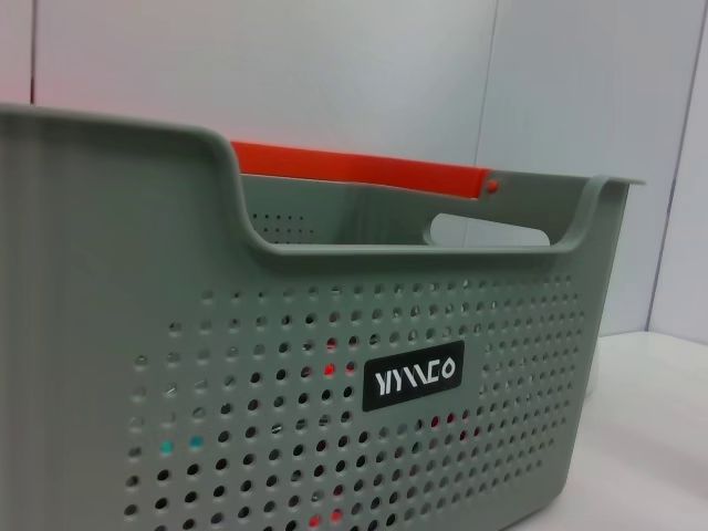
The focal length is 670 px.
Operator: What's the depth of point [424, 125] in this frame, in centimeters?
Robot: 61.1
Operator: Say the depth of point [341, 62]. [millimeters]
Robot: 547
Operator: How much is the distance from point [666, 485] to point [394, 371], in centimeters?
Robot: 27.9
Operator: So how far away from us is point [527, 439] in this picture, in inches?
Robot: 13.9
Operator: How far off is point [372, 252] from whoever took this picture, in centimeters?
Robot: 24.9
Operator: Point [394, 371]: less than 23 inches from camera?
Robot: Yes.
